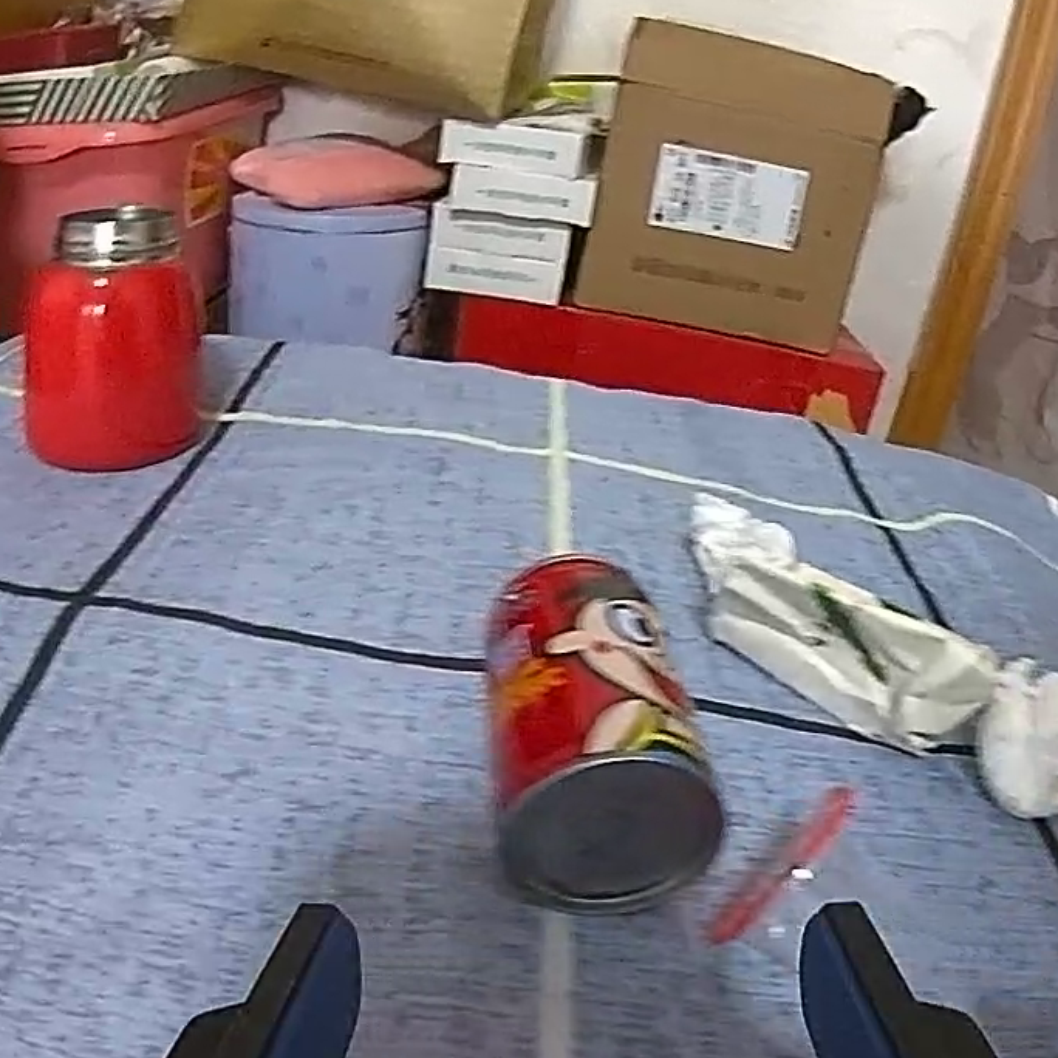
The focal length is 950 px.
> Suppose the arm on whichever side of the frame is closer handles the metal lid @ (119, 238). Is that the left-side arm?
yes
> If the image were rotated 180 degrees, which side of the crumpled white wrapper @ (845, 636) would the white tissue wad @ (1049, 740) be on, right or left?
left
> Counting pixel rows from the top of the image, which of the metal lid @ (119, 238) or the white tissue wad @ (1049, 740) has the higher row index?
the white tissue wad
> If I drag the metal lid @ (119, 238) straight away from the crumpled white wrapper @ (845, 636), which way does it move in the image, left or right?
left
